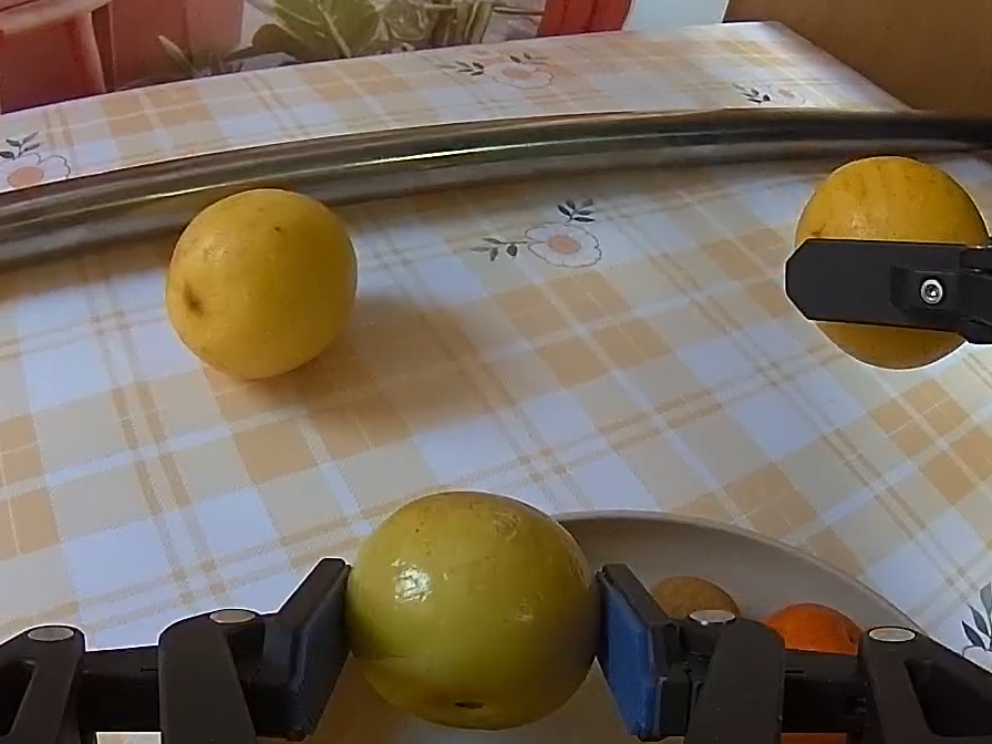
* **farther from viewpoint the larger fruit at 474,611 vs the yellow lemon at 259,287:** the yellow lemon
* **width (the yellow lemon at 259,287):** 54 millimeters
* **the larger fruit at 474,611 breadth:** 39 millimeters
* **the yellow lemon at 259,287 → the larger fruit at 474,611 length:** 131 millimeters
